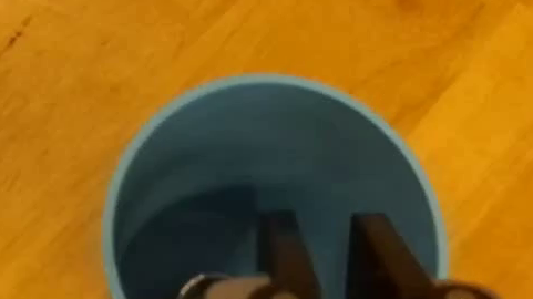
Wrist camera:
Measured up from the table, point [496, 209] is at 0 centimeters.
